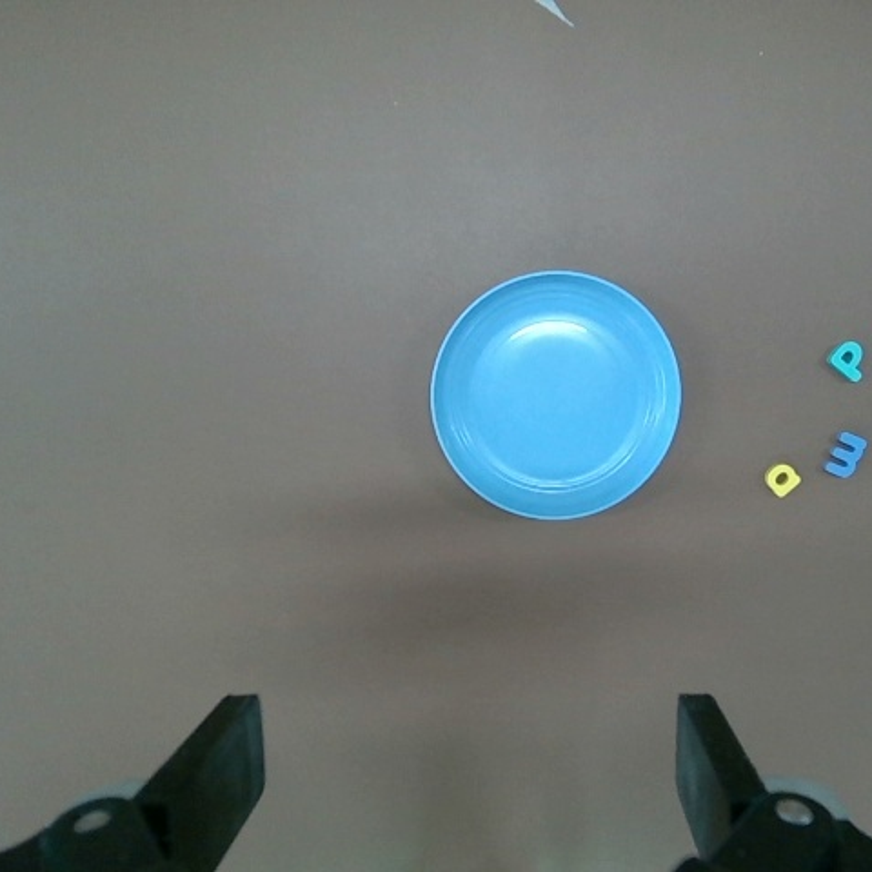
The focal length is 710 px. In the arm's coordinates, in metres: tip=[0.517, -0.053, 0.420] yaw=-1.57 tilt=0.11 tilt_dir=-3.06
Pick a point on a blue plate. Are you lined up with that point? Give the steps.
Blue plate: pixel (558, 393)
Spot straight below the gripper: (498, 422)
Gap right in the picture ~ 0.049 m
Gap up in the picture ~ 0.022 m
Picture right, in the arm's axes = (cos(yaw), sin(yaw)) = (cos(-1.57), sin(-1.57)) = (0.001, -1.000)
Picture up, in the arm's axes = (-sin(yaw), cos(yaw)) = (1.000, 0.001)
Move = gap right * picture right + gap up * picture up = 0.049 * (0.001, -1.000) + 0.022 * (1.000, 0.001) = (0.022, -0.049) m
Target = tip + move = (0.517, -0.053) + (0.022, -0.049) = (0.539, -0.102) m
Distance to move = sqrt(0.022**2 + (-0.049)**2) = 0.054 m
Lined up (within 0.02 m)? 0.054 >= 0.02, so no
